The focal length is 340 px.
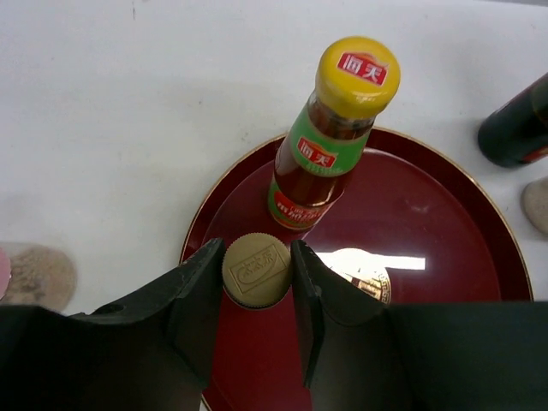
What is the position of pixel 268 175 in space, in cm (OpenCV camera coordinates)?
(0.1, -3.4, 31.9)

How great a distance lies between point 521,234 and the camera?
0.327 metres

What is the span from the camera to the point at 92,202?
30.3cm

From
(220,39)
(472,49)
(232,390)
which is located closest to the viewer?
(232,390)

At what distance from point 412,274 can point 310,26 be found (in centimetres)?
28.9

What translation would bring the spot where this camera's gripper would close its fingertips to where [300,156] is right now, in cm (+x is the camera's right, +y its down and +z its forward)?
(2.3, -4.6, 3.0)

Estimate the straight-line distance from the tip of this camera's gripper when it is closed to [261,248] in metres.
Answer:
0.021

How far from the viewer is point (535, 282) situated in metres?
0.315

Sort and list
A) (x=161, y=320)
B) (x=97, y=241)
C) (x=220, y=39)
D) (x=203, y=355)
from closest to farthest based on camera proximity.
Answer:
(x=161, y=320), (x=203, y=355), (x=97, y=241), (x=220, y=39)

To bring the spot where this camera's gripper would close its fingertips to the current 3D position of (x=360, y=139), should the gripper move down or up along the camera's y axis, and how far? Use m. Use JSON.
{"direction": "up", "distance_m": 0.051}

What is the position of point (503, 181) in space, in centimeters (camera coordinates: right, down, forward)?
(24.3, -3.0, 34.2)

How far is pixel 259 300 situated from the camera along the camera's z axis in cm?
12.3

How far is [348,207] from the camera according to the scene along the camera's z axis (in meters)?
0.317

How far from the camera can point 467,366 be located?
2.9 cm

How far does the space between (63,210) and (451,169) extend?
1.185 feet

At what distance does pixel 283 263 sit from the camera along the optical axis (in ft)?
0.420

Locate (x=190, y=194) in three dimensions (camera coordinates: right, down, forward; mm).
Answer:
(-72, -14, 312)

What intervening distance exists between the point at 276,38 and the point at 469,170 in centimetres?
24.9

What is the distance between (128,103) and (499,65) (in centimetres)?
41.4

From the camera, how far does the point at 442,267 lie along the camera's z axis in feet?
1.012

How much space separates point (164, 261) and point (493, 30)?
0.456 metres

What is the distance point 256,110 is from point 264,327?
0.210 m

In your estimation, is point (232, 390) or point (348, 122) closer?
point (348, 122)

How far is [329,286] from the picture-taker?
3.53 inches

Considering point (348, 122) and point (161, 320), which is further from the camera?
point (348, 122)

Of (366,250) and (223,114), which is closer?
(366,250)

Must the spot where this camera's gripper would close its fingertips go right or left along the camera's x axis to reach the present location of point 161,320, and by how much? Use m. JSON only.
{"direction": "left", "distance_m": 0.016}
